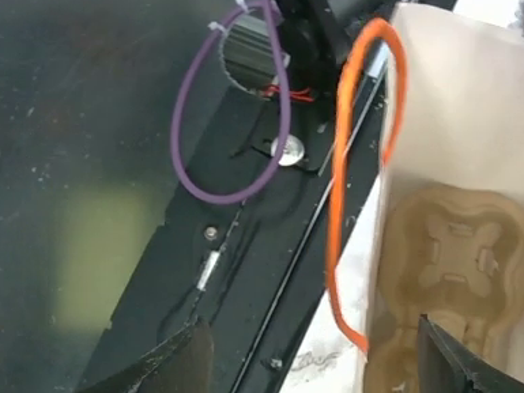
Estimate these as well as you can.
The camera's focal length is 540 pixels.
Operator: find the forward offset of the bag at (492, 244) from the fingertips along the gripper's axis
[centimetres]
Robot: Approximately 16.9 centimetres.
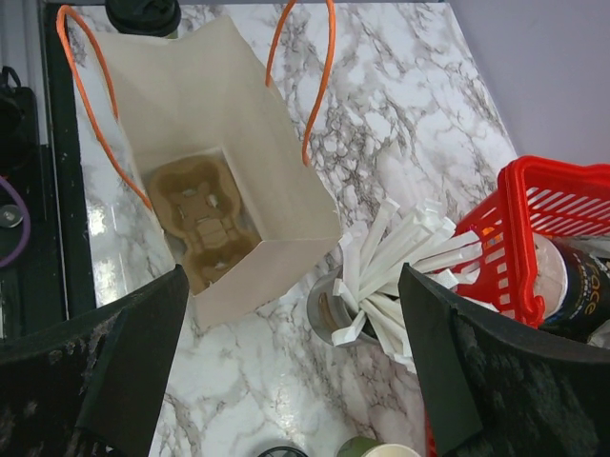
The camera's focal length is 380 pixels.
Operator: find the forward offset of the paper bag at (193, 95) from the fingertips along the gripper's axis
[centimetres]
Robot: Approximately 27.3 centimetres.
